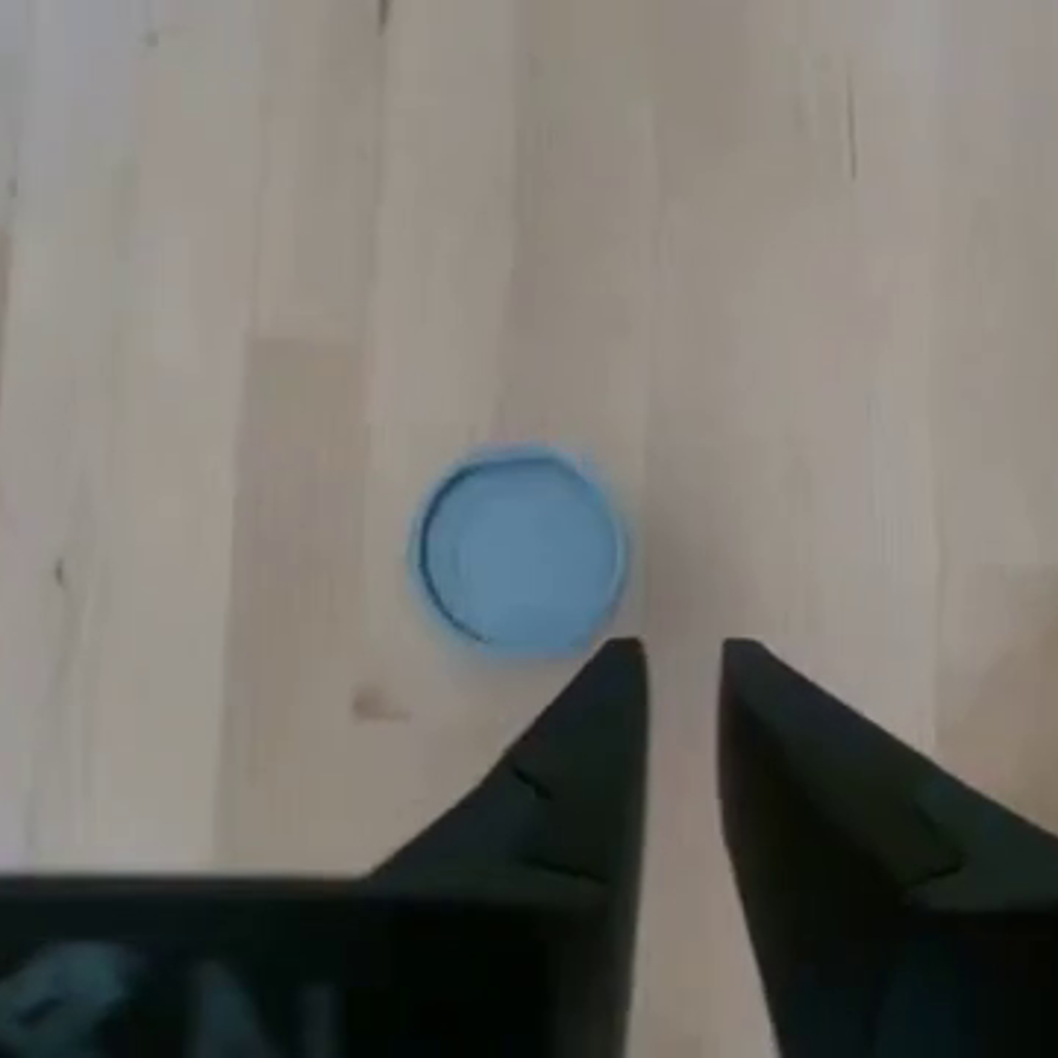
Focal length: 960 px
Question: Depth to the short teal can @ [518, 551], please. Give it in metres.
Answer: 0.293 metres or so.

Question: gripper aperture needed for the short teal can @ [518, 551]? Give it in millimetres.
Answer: My estimate is 66 millimetres.

